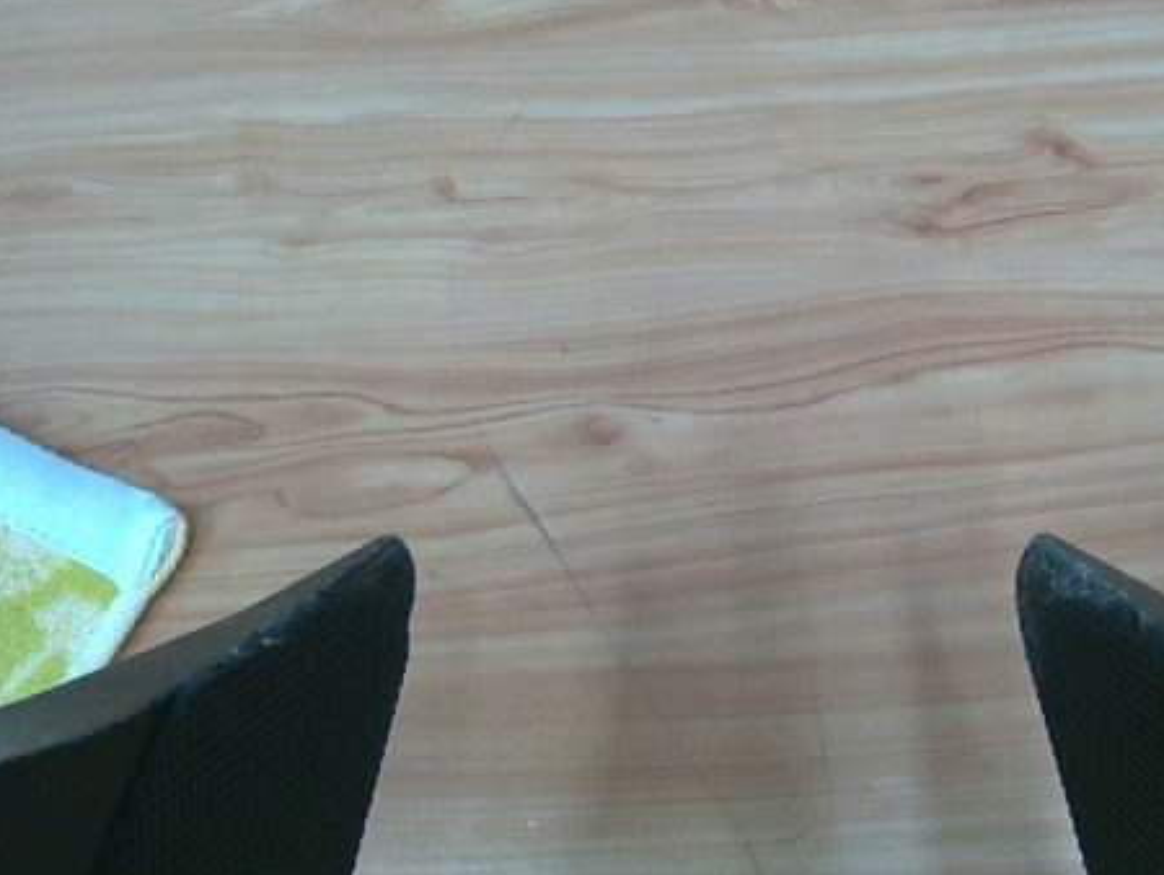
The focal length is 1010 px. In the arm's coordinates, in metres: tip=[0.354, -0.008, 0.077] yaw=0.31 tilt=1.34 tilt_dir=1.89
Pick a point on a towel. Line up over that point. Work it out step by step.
Towel: pixel (37, 555)
Going straight down, the gripper lands at: (732, 680)
Gap right in the image: about -0.150 m
Gap up in the image: about 0.026 m
Image right, in the arm's axes = (cos(yaw), sin(yaw)) = (cos(0.31), sin(0.31)) = (0.952, 0.305)
Image up, in the arm's axes = (-sin(yaw), cos(yaw)) = (-0.305, 0.952)
Move = gap right * image right + gap up * image up = -0.150 * (0.952, 0.305) + 0.026 * (-0.305, 0.952) = (-0.151, -0.021) m
Goal = tip + move = (0.354, -0.008) + (-0.151, -0.021) = (0.203, -0.029) m
Length of the move = sqrt((-0.151)^2 + (-0.021)^2) = 0.152 m
Lined up to begin with (within 0.02 m)? 0.152 >= 0.02, so no
